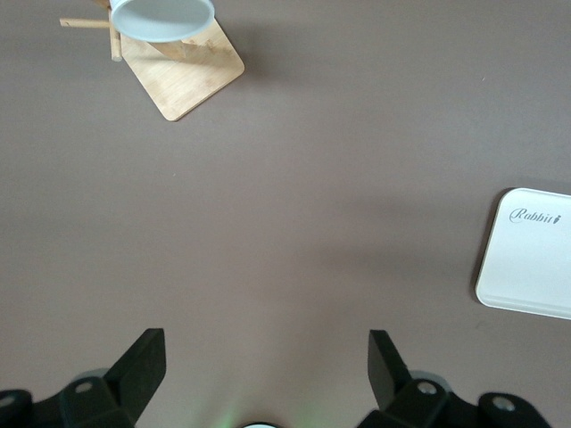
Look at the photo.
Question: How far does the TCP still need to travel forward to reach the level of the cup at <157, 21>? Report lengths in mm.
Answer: 170 millimetres along the approach axis.

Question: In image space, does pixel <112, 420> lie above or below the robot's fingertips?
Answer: Pixel <112, 420> appears below the robot's fingertips in the picture.

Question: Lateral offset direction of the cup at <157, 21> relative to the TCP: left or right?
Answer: My answer: left.

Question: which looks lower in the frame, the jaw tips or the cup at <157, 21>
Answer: In the frame, the jaw tips appear lower than the cup at <157, 21>.

